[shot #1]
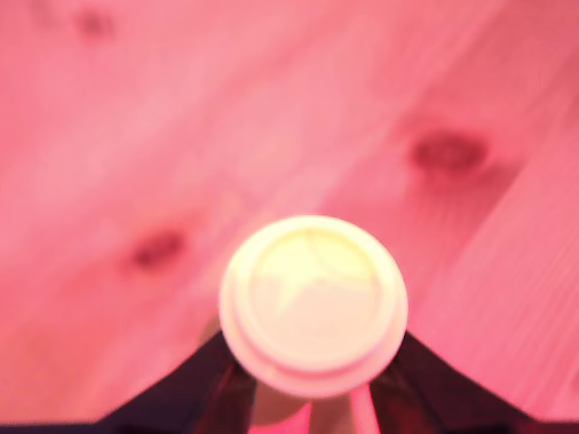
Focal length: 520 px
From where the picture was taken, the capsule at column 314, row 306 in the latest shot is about 9.4 cm away.
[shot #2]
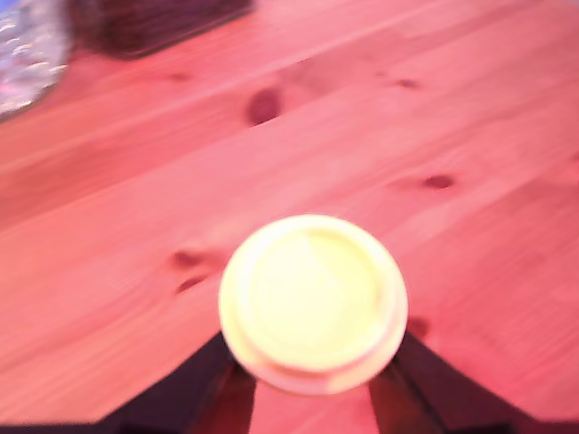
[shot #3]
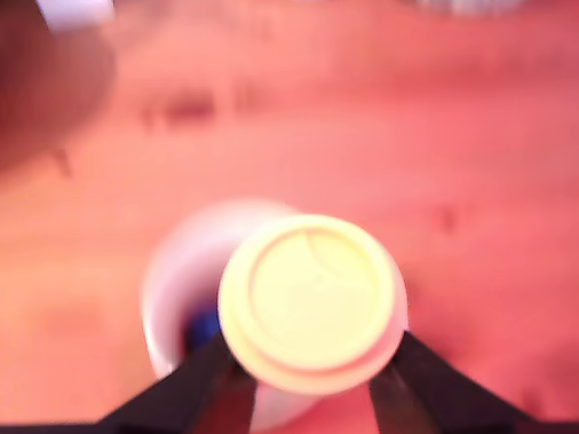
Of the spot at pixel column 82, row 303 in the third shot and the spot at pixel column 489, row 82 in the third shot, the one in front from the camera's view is the spot at pixel column 82, row 303 in the third shot.
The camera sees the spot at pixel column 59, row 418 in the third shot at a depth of 26.2 cm.
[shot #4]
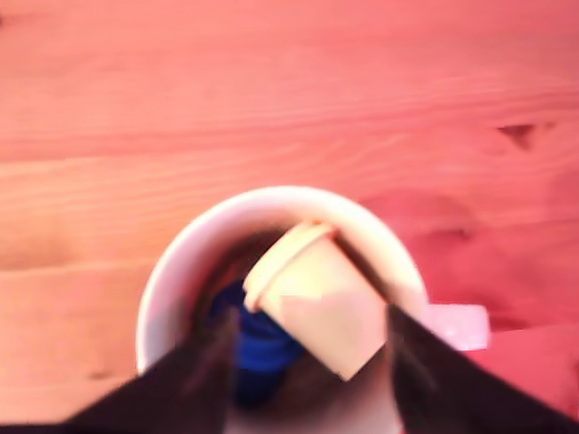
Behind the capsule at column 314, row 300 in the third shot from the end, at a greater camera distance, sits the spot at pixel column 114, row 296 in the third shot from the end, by 18.0 cm.
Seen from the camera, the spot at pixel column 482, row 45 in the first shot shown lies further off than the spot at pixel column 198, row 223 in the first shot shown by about 3.9 cm.
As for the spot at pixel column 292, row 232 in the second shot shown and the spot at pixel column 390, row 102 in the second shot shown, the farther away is the spot at pixel column 390, row 102 in the second shot shown.
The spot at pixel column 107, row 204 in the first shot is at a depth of 17.0 cm.
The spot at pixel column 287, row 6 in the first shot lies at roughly 21.0 cm from the camera.
